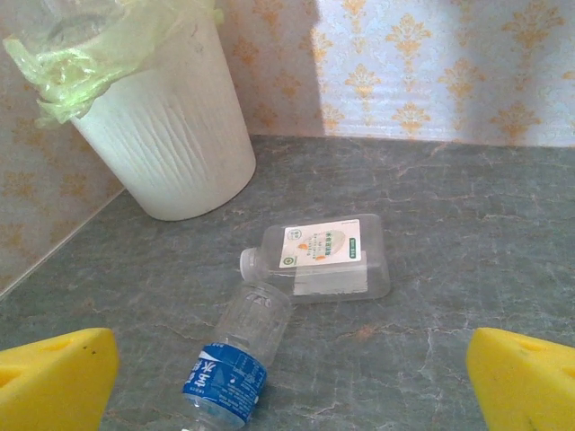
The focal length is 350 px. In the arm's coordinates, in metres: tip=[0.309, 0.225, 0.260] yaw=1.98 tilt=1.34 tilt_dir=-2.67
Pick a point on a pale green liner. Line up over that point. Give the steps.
Pale green liner: pixel (118, 46)
Going straight down, the gripper lands: below the picture
Gap right in the picture ~ -0.183 m
Gap up in the picture ~ 0.359 m
Picture right, in the arm's axes = (cos(yaw), sin(yaw)) = (cos(1.98), sin(1.98)) = (-0.398, 0.917)
Picture up, in the arm's axes = (-sin(yaw), cos(yaw)) = (-0.917, -0.398)
Move = gap right * picture right + gap up * picture up = -0.183 * (-0.398, 0.917) + 0.359 * (-0.917, -0.398) = (-0.256, -0.311) m
Target = tip + move = (0.309, 0.225) + (-0.256, -0.311) = (0.053, -0.086) m
Length of the move = sqrt((-0.256)**2 + (-0.311)**2) = 0.403 m
Lined up to begin with (within 0.02 m)? 0.403 >= 0.02, so no
